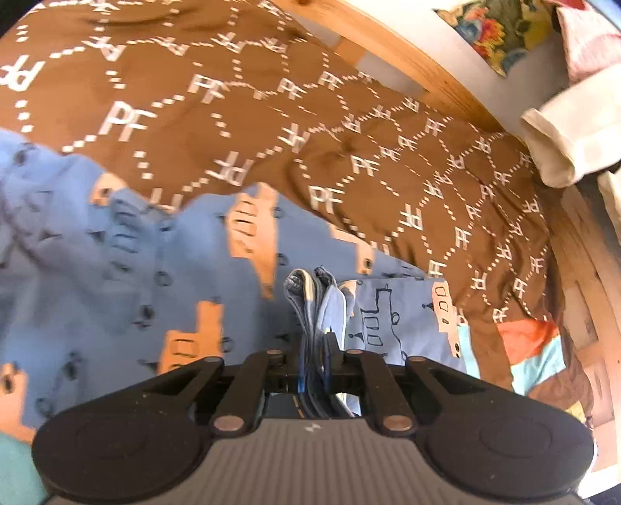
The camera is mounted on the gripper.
Where in the image do you see the brown patterned blanket, and how far from the camera (in cm)? -> (232, 78), 22 cm
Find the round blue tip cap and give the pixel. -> not in view
